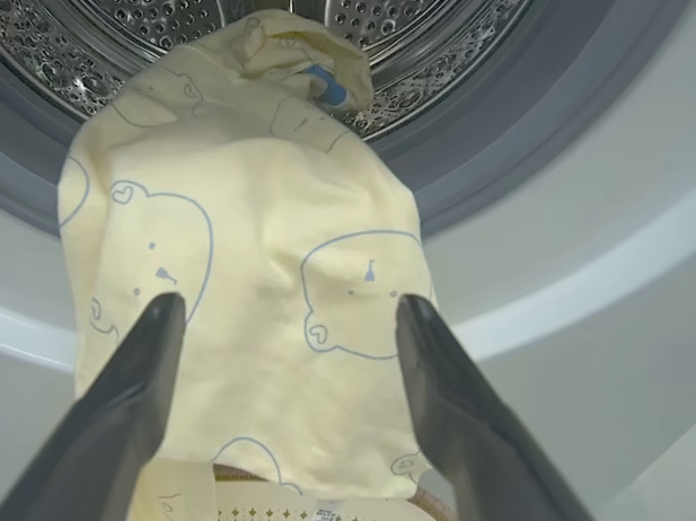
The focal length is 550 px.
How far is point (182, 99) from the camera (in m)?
0.267
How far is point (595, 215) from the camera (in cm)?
25.4
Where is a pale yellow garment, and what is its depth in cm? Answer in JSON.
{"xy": [236, 205], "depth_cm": 23.8}
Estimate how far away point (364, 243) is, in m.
0.246
